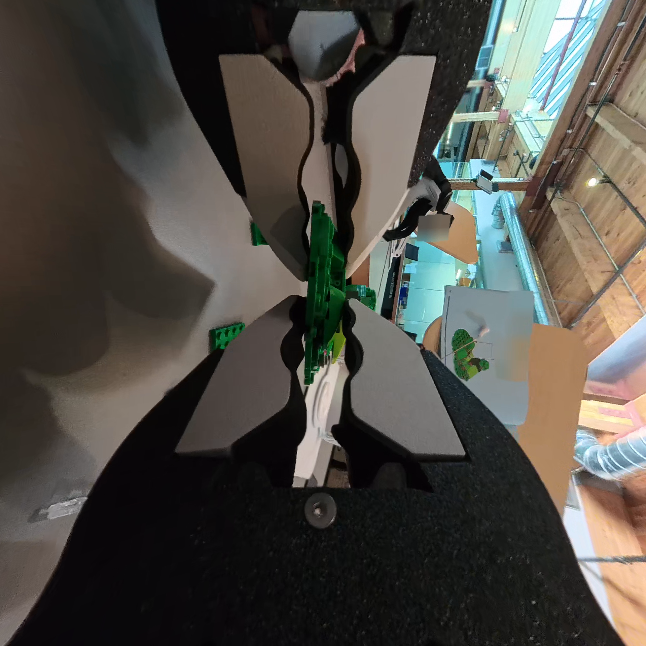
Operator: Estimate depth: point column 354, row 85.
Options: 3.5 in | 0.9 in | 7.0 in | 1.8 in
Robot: 3.5 in
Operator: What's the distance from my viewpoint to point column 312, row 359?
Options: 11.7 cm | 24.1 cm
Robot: 11.7 cm
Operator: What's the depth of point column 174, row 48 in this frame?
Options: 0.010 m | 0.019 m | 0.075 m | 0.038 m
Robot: 0.075 m
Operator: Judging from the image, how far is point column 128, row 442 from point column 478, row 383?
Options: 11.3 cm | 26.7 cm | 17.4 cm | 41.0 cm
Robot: 41.0 cm
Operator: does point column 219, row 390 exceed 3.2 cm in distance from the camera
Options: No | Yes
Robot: Yes
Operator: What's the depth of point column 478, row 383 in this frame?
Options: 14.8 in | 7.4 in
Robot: 14.8 in
